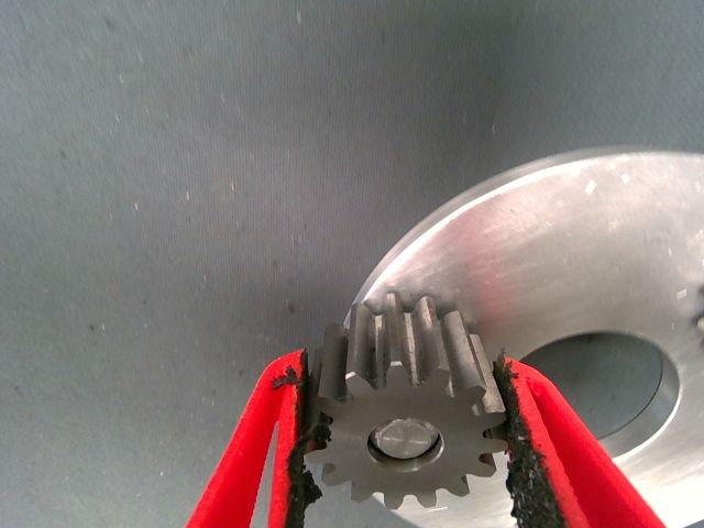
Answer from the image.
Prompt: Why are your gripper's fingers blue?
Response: They aren't blue, they're red.

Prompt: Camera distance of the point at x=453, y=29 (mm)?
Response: around 84 mm

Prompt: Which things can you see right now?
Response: I can see my gripper fingers, a metal gear, and a round metal plate with a hole on a grey surface.

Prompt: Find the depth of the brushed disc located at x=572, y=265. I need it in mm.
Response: around 98 mm

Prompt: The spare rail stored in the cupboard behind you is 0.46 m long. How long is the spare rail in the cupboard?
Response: The spare rail is 0.46 m long.

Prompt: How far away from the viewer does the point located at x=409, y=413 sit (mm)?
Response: around 83 mm

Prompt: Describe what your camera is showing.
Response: My two red fingers are holding a toothed metal gear over the edge of a shiny round plate that lies on a grey surface.

